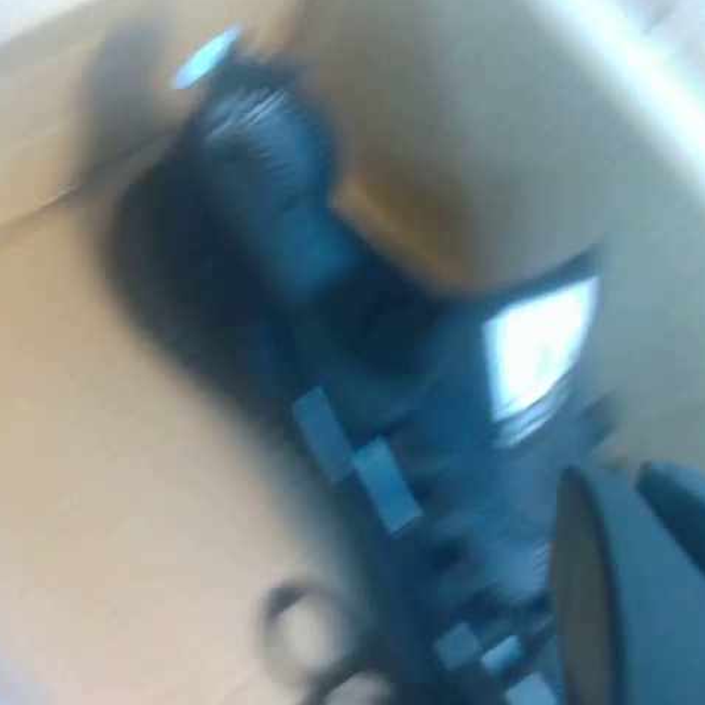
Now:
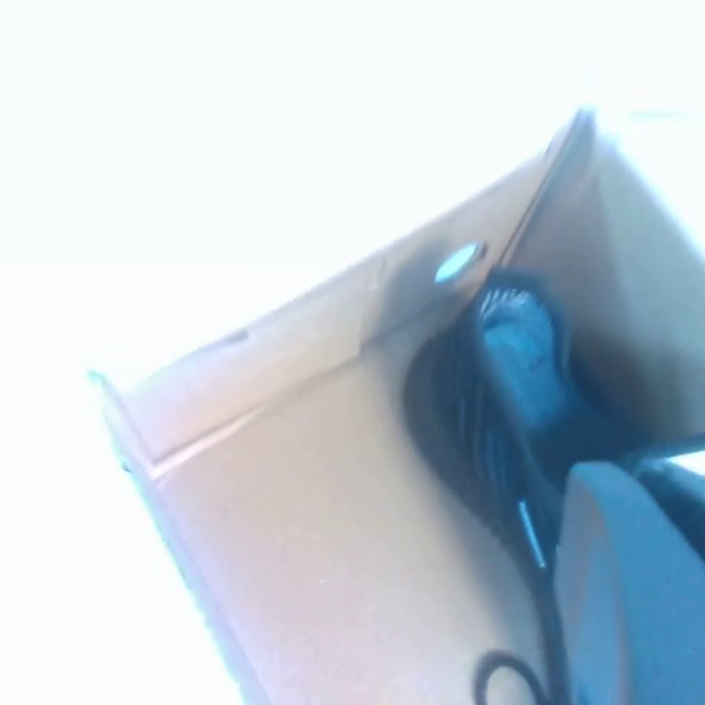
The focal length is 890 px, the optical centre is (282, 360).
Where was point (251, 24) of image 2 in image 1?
out of view
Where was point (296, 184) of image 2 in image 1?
out of view
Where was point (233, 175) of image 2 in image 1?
out of view
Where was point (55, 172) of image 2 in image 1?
out of view
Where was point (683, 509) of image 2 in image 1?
on the gripper
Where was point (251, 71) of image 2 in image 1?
out of view
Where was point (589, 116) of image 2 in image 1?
out of view
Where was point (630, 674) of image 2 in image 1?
on the gripper
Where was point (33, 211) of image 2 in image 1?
out of view
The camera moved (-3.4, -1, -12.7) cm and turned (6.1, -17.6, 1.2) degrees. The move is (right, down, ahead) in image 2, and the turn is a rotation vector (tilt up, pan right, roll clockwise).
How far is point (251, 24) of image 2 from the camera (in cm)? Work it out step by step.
In image 1: out of view, so can't triangulate
Estimated depth: about 51.7 cm
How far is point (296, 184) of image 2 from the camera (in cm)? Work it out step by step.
In image 1: out of view, so can't triangulate
Estimated depth: about 48.0 cm
